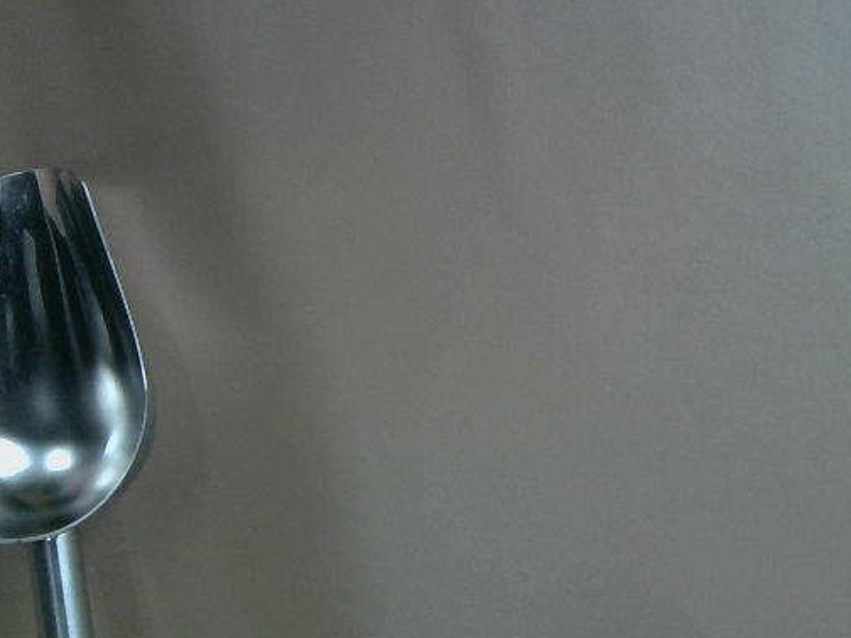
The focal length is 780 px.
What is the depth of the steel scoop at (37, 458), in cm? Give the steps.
Actual span ~ 17.2 cm
Endpoints: (37, 171), (37, 616)
Apparent span = 616 - 171 = 445 px
Distance from the camera = focal length * actual span / apparent span = 780 * 17.2 / 445 = 30.1 cm
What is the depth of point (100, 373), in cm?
31.1
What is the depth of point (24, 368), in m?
0.307
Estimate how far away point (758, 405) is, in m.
0.338
